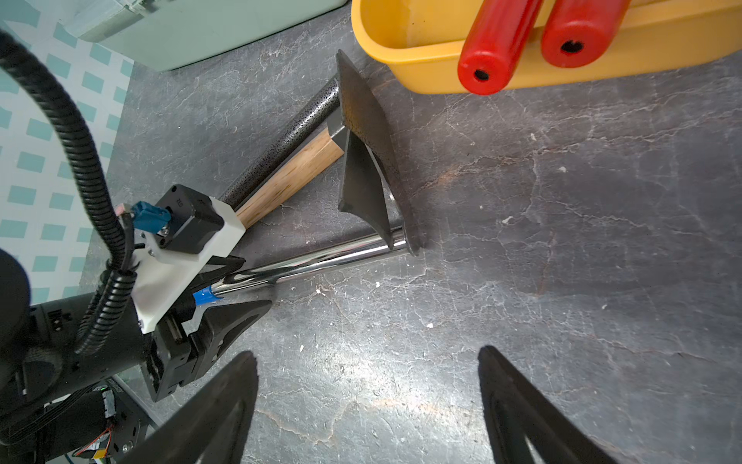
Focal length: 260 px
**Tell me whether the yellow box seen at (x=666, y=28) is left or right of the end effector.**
right

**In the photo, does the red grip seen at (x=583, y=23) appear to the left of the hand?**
no

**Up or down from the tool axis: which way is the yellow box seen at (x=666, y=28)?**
up

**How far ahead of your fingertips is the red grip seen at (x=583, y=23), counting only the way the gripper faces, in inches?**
2.5 inches

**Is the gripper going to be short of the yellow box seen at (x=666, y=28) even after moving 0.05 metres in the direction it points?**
yes

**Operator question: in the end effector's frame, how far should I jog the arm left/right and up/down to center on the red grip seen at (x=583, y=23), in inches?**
right: 3.4 inches, up: 4.3 inches

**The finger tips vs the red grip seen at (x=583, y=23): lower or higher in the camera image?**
lower

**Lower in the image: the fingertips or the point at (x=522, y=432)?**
the point at (x=522, y=432)

